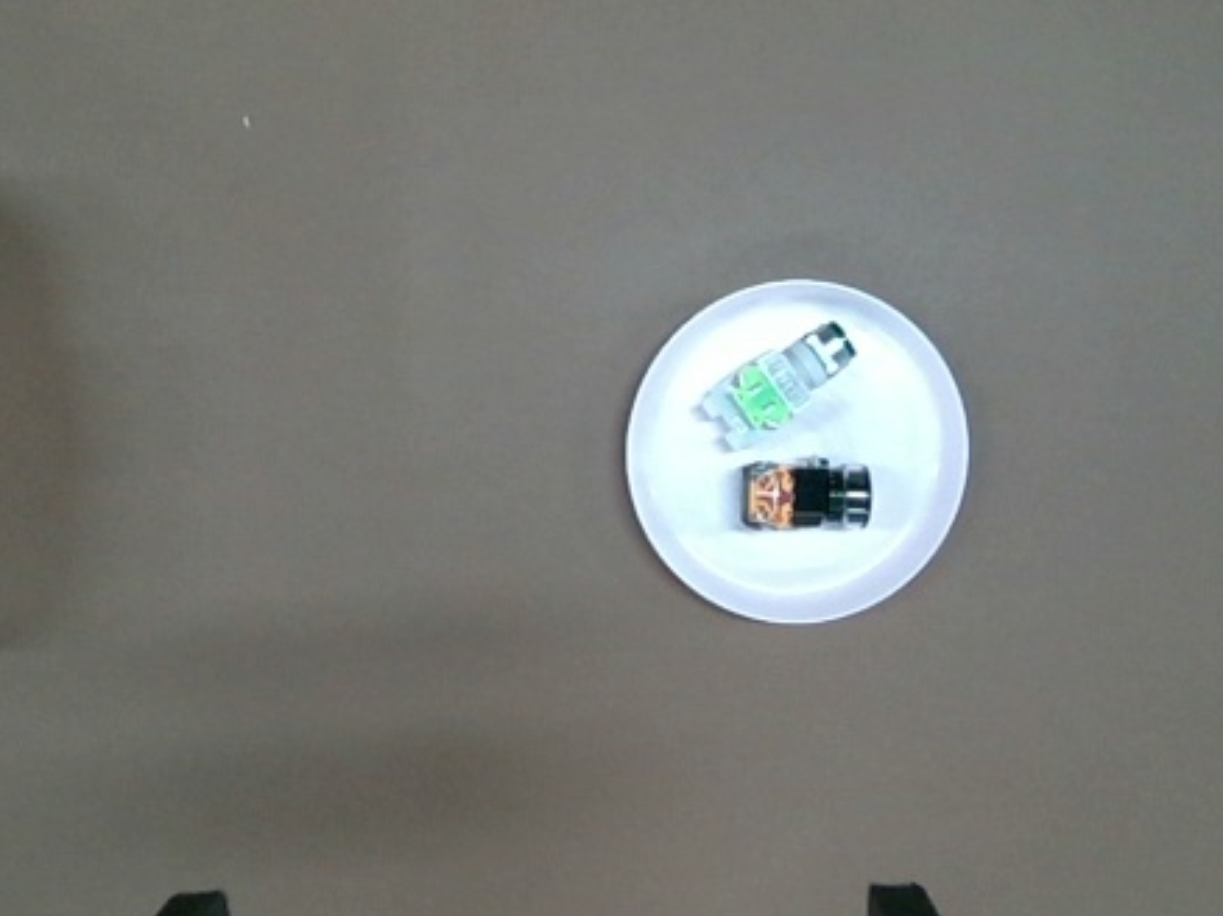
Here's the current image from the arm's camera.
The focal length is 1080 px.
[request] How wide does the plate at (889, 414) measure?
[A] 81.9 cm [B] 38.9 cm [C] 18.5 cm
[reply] C
